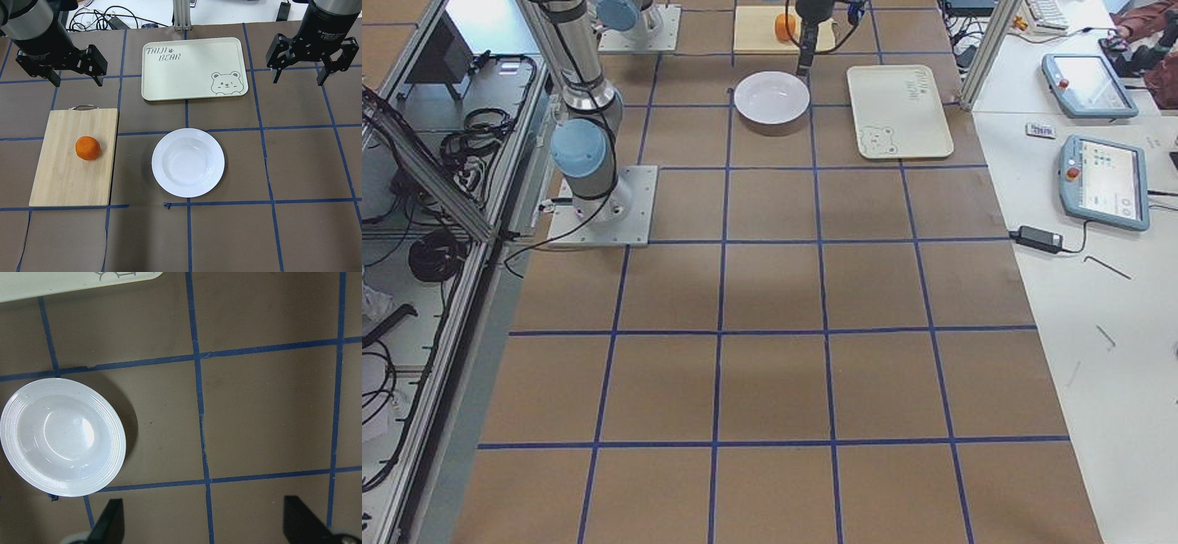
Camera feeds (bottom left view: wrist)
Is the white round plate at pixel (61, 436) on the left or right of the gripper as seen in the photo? Left.
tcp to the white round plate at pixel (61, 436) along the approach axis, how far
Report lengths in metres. 0.325 metres.
